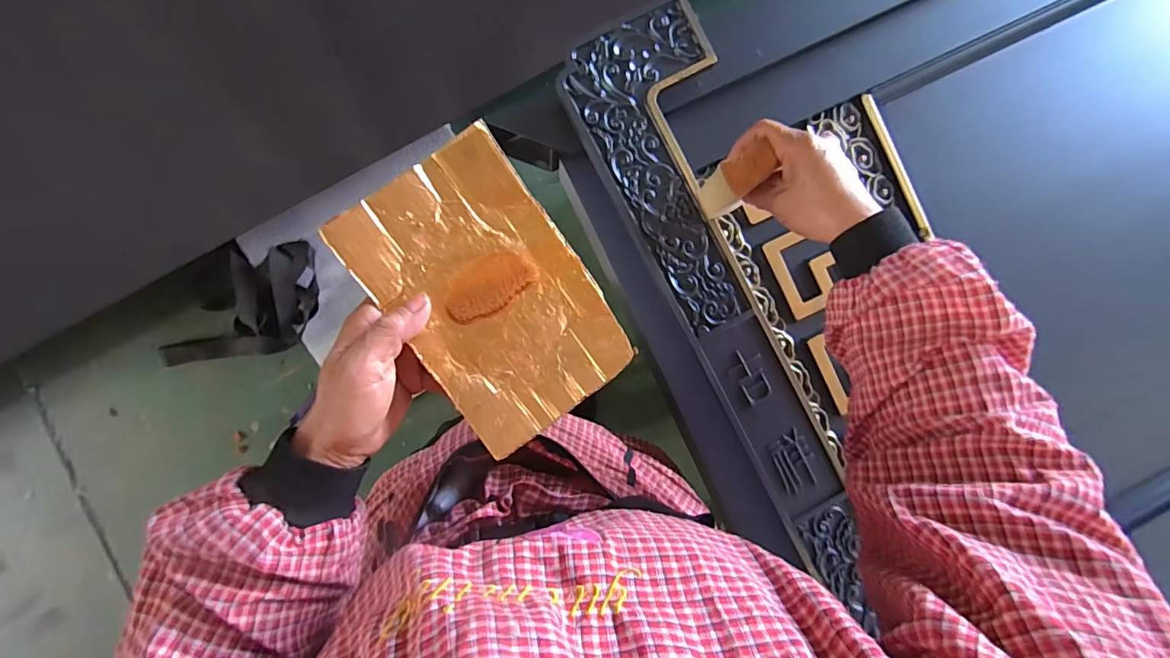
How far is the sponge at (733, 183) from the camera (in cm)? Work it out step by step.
Endpoints: (702, 209), (771, 145)
Actual size ≈ 7.9 cm
Size in the image = √((771 - 702)² + (209 - 145)²) = 94 px
Focal length ≈ 500 px
Depth = focal length · actual size / size in the image = 500 · 7.9 / 94 = 42.0 cm
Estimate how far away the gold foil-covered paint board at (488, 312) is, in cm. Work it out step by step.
Endpoints: (404, 170), (573, 408)
Actual size ≈ 17.2 cm
Size in the image = √((573 - 404)² + (408 - 170)²) = 292 px
Depth = focal length · actual size / size in the image = 500 · 17.2 / 292 = 29.5 cm
